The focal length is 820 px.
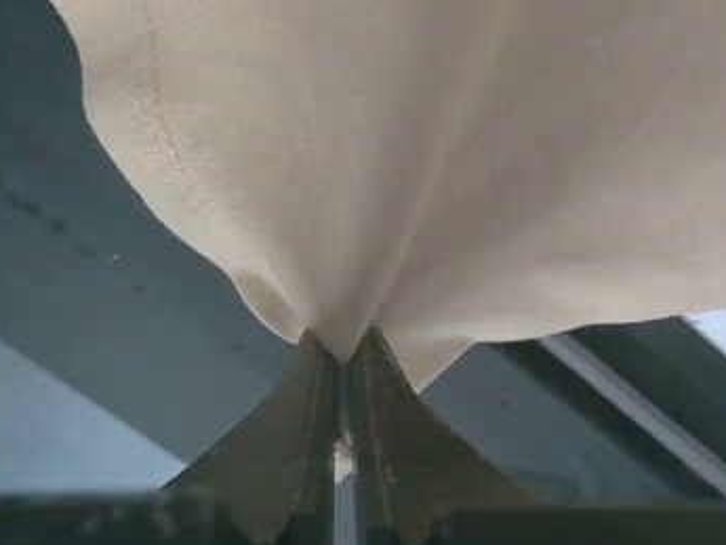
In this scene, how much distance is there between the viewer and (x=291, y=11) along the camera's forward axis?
14.8 cm

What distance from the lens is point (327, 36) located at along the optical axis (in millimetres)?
148

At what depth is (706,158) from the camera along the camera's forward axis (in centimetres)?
14.9

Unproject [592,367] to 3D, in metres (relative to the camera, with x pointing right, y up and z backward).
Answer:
(0.056, -0.023, -0.203)

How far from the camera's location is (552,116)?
0.15m

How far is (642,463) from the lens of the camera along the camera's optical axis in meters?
0.22

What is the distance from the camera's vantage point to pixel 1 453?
0.32 m

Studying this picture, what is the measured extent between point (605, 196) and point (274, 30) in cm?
6.9

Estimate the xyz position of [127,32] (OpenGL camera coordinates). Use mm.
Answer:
(-45, 45, -152)

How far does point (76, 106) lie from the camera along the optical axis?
0.19 metres

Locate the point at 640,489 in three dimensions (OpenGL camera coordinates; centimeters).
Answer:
(7.5, -5.9, -22.5)

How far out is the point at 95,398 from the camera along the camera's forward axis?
27.0 centimetres

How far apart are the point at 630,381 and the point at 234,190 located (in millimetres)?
110

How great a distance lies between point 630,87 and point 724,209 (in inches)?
1.21

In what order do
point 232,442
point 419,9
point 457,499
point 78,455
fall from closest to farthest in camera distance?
point 457,499 → point 232,442 → point 419,9 → point 78,455

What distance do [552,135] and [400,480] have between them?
89 mm

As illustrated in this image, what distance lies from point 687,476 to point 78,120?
7.05 inches

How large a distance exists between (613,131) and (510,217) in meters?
0.02

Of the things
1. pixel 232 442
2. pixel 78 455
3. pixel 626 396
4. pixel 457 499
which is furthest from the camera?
pixel 78 455

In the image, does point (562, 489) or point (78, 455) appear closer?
point (562, 489)

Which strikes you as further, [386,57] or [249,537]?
[386,57]

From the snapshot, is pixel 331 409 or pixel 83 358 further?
pixel 83 358

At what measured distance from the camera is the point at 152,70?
0.15 meters
